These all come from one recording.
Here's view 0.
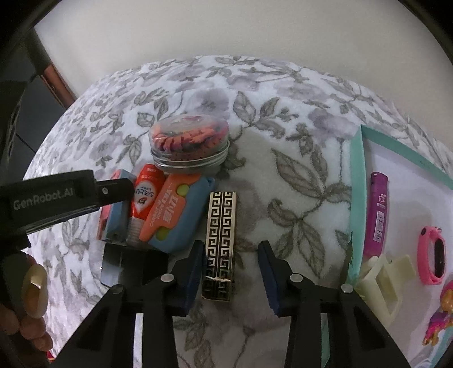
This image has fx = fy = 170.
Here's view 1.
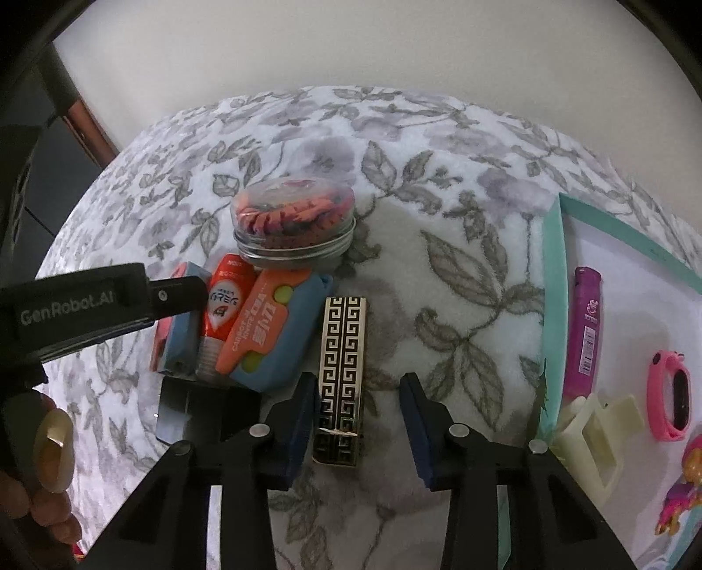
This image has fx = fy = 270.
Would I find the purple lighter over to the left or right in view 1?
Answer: Right
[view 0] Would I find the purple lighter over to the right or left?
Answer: Right
